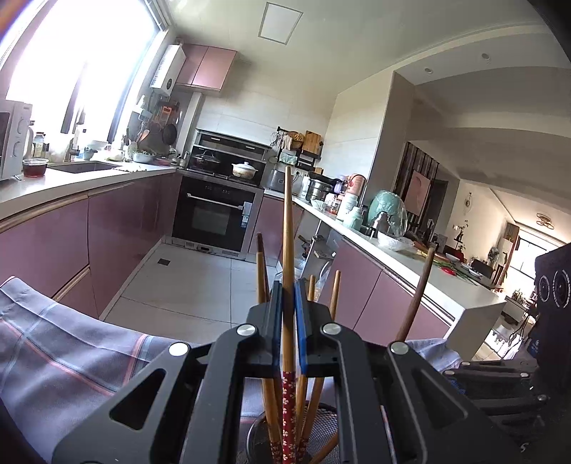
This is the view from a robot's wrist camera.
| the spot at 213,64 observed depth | 1.86 m. |
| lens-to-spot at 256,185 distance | 2.37 m. |
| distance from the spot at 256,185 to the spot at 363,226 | 1.31 m. |
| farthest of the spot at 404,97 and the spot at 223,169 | The spot at 223,169. |
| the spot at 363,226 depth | 1.53 m. |
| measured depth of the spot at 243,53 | 1.93 m. |
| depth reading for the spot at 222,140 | 2.33 m. |
